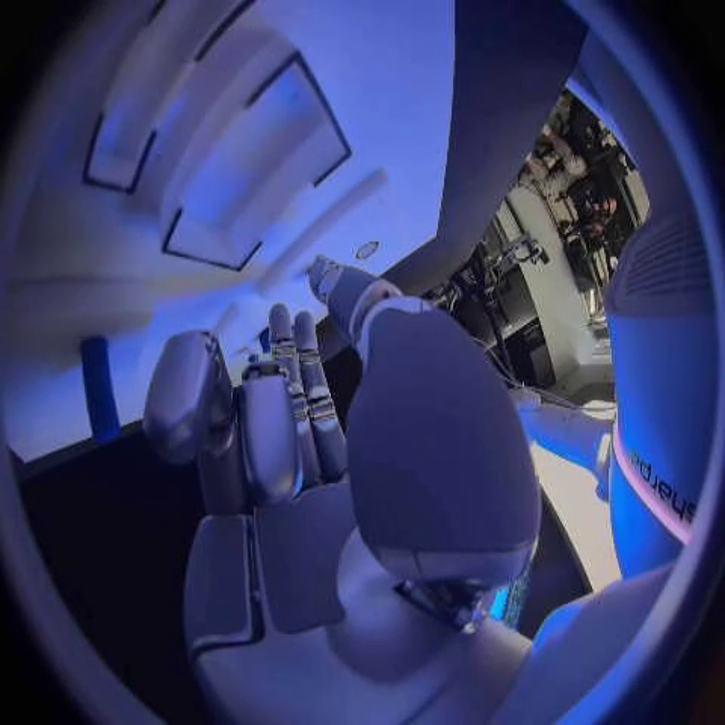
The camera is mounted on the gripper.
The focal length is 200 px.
The camera sees the spot at pixel column 444, row 234 at a depth of 25.8 centimeters.
The estimated depth of the spot at pixel column 333, row 231 from the camera is 12.5 centimeters.
Relative to the camera, the spot at pixel column 404, row 189 is deeper than the spot at pixel column 323, row 191 by 3.3 centimeters.
Measured in 3D, the distance from the spot at pixel column 333, row 231 to the spot at pixel column 323, row 191 is 2.9 centimeters.
The spot at pixel column 351, row 172 sits 9.4 centimeters from the camera.
